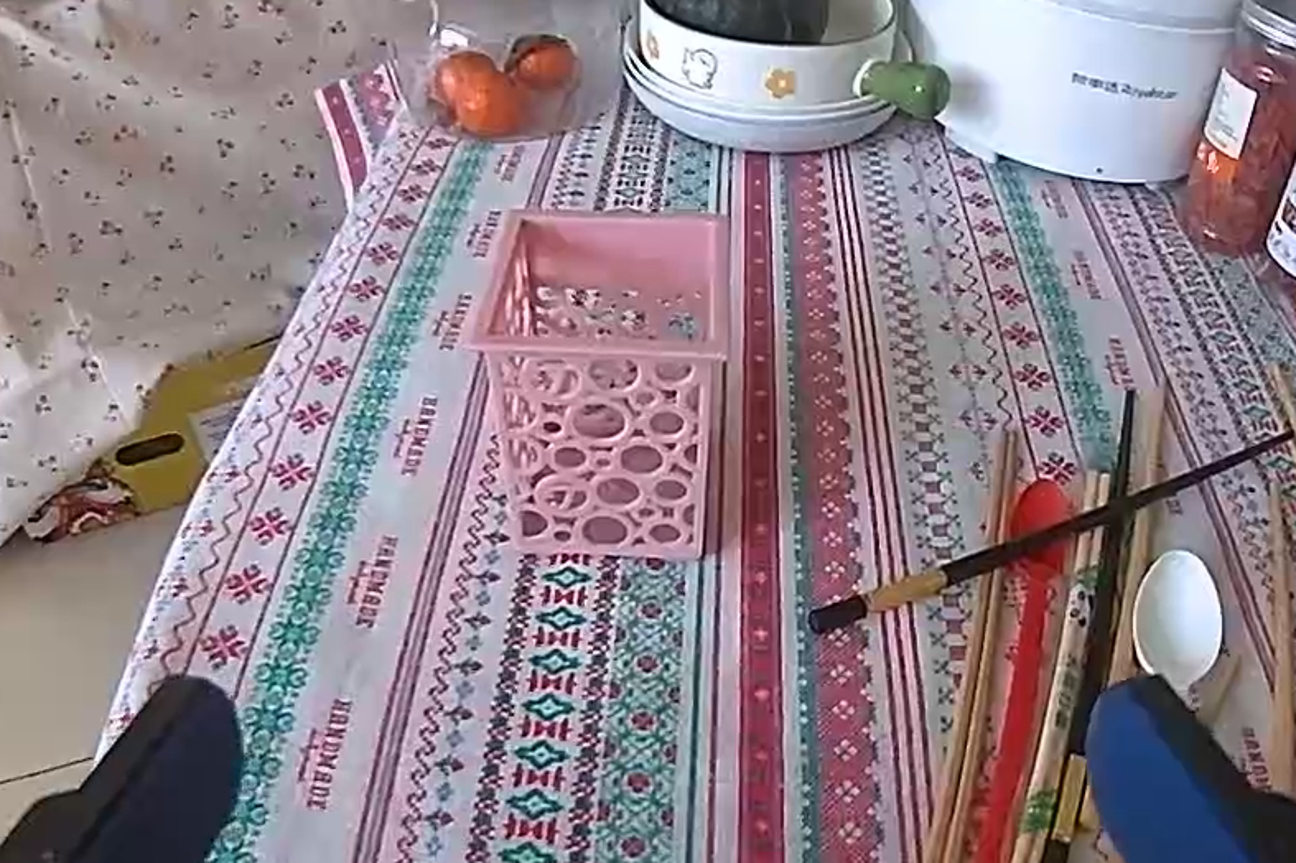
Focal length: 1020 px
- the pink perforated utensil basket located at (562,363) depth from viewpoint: 0.30 meters.
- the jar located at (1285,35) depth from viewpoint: 0.42 meters.
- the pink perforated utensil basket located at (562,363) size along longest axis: 0.12 meters.
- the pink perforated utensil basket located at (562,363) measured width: 0.07 meters.
